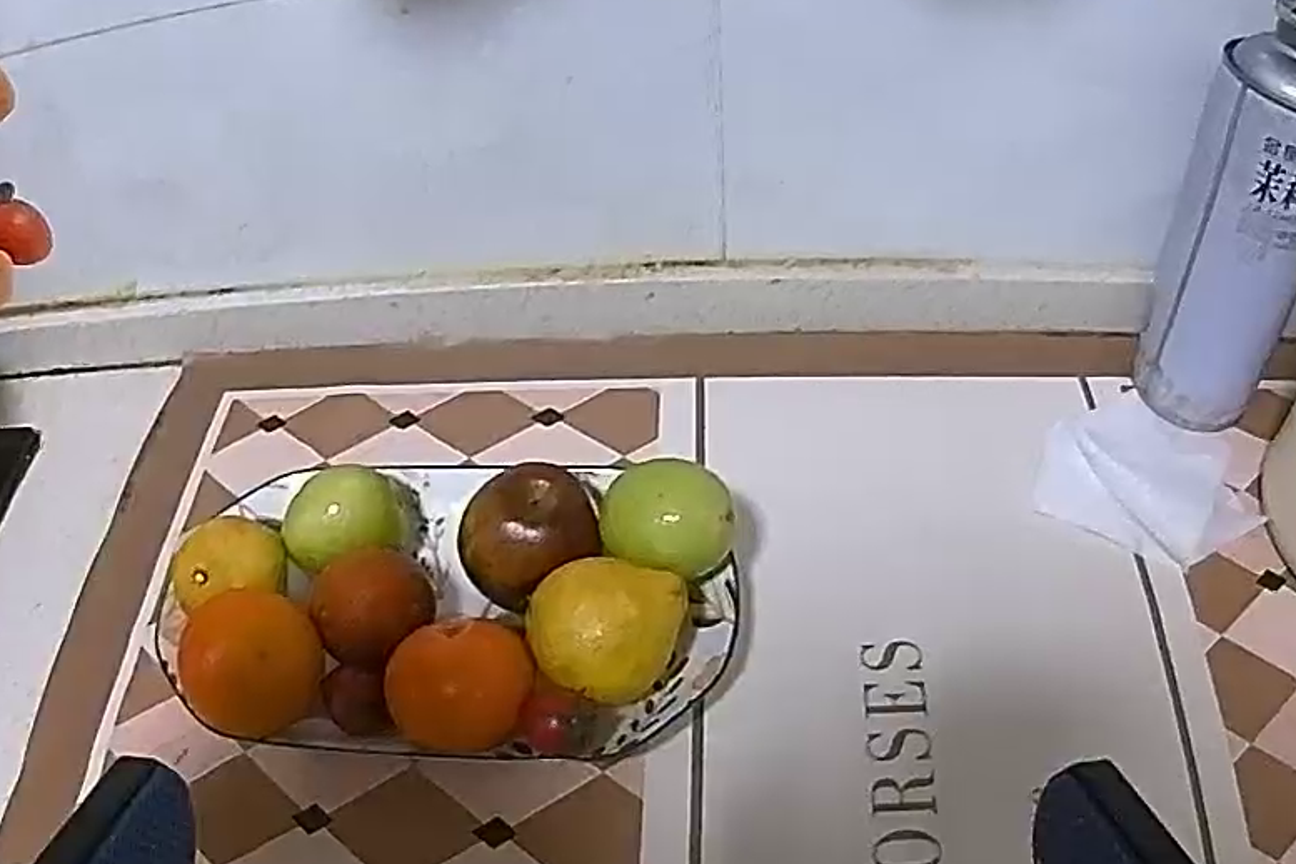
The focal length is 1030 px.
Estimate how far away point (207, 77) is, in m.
0.486
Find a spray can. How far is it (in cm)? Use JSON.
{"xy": [1280, 120], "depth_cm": 37.6}
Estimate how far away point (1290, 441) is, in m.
0.451
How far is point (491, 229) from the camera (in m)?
0.561
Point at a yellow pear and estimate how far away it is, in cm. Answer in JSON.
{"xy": [602, 624], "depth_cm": 39.9}
